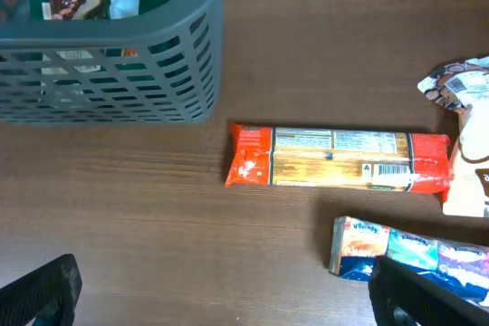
Would pushing the orange pasta packet at (x=285, y=157) toward the multicoloured tissue pack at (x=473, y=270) send it rightward in this image?
(A) yes
(B) no
(A) yes
If the image were flipped vertically, which would be further left, the orange pasta packet at (x=285, y=157) or the multicoloured tissue pack?
(A) the multicoloured tissue pack
(B) the orange pasta packet
(B) the orange pasta packet
